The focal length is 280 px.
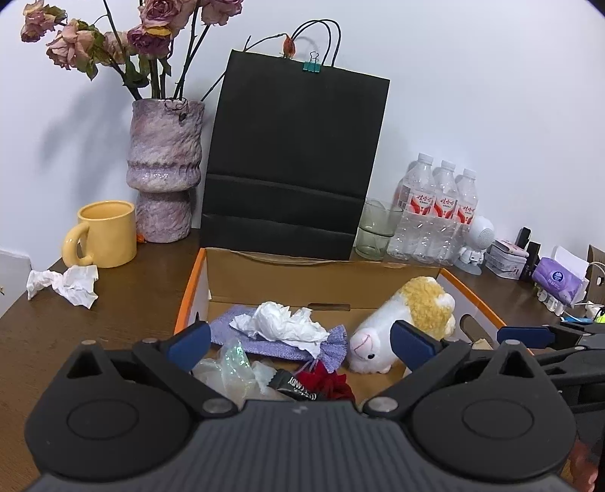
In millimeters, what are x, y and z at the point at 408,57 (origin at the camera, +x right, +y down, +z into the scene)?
(220, -401, 446)

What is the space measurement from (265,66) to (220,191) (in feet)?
0.683

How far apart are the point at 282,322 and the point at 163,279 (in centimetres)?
21.4

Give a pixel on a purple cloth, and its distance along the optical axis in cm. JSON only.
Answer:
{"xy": [333, 344], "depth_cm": 26.0}

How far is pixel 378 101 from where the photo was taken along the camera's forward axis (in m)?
0.382

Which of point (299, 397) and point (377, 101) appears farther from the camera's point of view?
point (377, 101)

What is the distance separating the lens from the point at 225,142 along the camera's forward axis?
0.392 metres

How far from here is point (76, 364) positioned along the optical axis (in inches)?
2.55

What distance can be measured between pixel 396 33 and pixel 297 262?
506 millimetres

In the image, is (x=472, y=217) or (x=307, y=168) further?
(x=472, y=217)

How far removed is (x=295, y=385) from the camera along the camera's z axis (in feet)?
0.574

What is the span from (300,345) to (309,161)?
0.936 feet

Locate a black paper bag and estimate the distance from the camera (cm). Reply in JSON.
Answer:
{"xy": [295, 163], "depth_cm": 41.8}

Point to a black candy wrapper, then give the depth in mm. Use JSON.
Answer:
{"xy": [299, 386], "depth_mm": 176}

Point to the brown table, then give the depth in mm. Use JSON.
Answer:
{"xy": [114, 303], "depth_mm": 288}

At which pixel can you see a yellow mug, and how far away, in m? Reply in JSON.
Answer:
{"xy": [104, 233], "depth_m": 0.324}

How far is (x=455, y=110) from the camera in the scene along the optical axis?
49.9cm

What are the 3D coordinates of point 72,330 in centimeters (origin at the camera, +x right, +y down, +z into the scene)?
(-25.0, 8.4, 22.5)

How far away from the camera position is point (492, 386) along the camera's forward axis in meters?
0.057

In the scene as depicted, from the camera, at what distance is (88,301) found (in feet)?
0.846

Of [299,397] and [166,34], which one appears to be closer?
[299,397]

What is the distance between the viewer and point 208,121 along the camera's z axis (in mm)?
454
